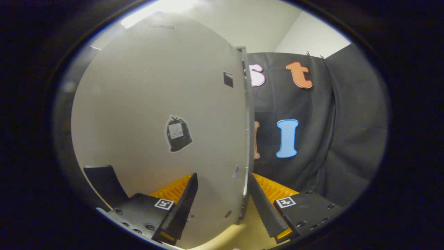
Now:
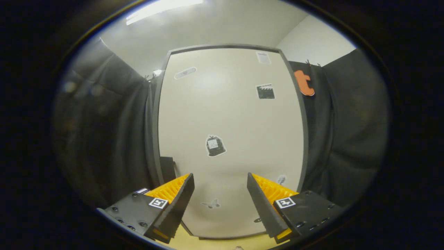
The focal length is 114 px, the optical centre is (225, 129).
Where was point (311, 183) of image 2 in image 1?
[302, 183]
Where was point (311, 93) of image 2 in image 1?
[307, 85]
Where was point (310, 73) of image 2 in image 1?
[309, 65]
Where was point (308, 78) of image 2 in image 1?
[305, 70]
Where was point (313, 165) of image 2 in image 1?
[305, 162]
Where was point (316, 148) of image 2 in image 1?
[310, 144]
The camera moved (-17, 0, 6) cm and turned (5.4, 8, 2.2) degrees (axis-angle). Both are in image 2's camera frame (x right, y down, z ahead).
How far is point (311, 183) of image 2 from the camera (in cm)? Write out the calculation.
In image 1: (302, 183)
Lens distortion: too large to triangulate
Depth ≈ 64.8 cm
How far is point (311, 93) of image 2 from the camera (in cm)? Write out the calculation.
In image 1: (307, 85)
Lens distortion: too large to triangulate
Depth ≈ 63.5 cm
